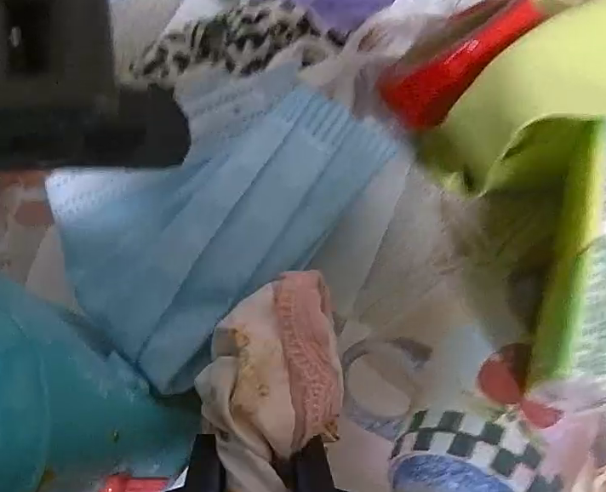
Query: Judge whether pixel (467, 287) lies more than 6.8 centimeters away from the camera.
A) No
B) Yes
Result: B
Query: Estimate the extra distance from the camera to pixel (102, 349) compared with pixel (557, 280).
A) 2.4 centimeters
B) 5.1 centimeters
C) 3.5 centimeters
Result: A
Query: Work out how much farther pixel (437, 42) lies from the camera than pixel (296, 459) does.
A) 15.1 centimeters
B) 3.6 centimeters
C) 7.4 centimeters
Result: B
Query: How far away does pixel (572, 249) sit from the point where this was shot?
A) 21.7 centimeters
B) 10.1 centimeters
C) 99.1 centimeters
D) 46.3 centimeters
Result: B
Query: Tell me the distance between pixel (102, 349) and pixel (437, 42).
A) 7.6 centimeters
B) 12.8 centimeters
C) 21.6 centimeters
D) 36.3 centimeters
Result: B
